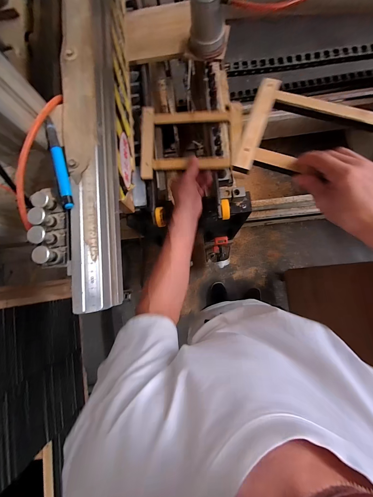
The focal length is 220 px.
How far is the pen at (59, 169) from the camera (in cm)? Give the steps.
Edges: (48, 117), (69, 210)
Physical size across the view ~ 11.8 cm
Apparent size = sqrt((69 - 48)**2 + (210 - 117)**2) = 95 px
Depth = focal length * physical size / apparent size = 220 * 11.8 / 95 = 27.3 cm
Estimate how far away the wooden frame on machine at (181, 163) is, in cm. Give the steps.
Edges: (140, 137), (240, 137)
Physical size across the view ~ 23.9 cm
Apparent size = 240 - 140 = 100 px
Depth = focal length * physical size / apparent size = 220 * 23.9 / 100 = 52.6 cm
